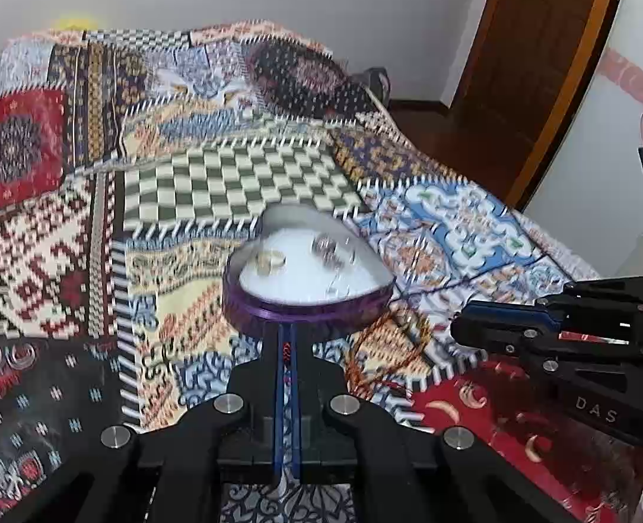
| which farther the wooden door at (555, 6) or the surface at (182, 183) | wooden door at (555, 6) |
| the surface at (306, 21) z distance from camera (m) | 1.363 |
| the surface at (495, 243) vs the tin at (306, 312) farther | surface at (495, 243) |
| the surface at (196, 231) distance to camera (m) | 0.255 |
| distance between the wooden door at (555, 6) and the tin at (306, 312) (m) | 2.039 |
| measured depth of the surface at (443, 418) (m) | 0.171 |
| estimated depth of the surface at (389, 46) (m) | 1.661 |
